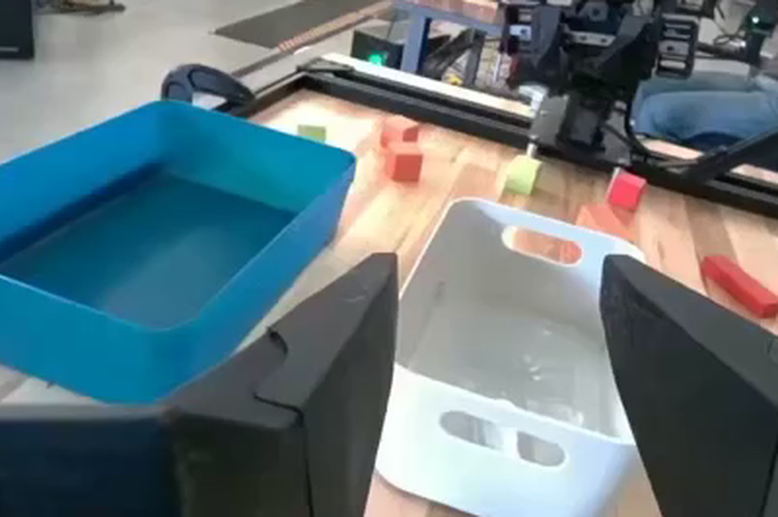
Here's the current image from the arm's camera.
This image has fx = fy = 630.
Question: how far the blue bin @ (x=92, y=265) from gripper fingers
Report lengths in mm. Reply in plain English.
Answer: Right now, the blue bin @ (x=92, y=265) is 401 mm from the gripper tips.

